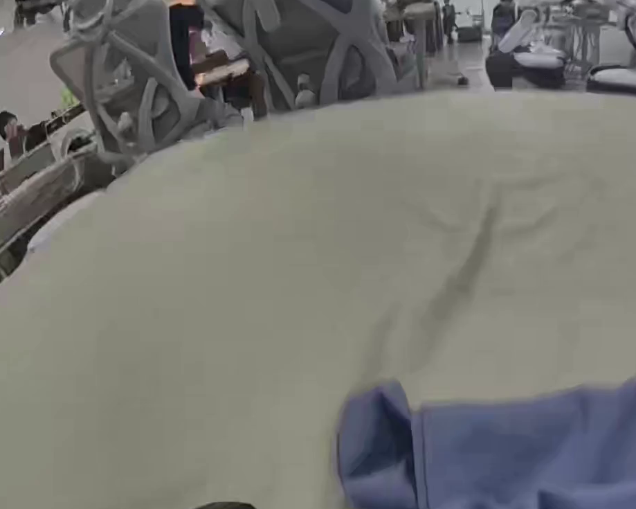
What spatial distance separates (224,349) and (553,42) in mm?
4164

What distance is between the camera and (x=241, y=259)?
38.3 centimetres

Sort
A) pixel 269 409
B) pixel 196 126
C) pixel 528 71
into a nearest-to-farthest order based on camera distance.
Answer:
pixel 269 409 → pixel 196 126 → pixel 528 71

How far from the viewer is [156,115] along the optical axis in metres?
1.392

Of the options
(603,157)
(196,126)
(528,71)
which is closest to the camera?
(603,157)

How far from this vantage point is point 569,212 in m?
0.305

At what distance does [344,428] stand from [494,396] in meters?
0.078

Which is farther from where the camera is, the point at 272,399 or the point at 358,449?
the point at 272,399

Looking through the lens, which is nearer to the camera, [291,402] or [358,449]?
[358,449]

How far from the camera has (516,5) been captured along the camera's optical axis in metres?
2.862

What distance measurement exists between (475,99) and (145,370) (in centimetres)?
81.3

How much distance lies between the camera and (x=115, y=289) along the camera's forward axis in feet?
1.414

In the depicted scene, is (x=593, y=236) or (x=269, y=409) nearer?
(x=269, y=409)

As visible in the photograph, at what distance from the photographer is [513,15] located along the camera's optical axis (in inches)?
117.56

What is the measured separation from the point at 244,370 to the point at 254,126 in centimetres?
91.5

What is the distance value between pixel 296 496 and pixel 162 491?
0.270 ft

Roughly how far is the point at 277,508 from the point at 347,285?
17.0 centimetres

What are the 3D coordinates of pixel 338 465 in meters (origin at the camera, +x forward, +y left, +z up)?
(0.168, -0.005, -0.097)

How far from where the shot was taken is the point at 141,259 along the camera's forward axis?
1.573 feet

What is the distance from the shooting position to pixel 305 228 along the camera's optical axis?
40.0 centimetres

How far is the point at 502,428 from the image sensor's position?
0.140 m

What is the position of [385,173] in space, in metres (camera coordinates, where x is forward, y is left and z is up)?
(0.482, -0.078, 0.101)

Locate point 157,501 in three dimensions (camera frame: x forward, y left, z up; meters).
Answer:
(0.181, 0.098, -0.123)
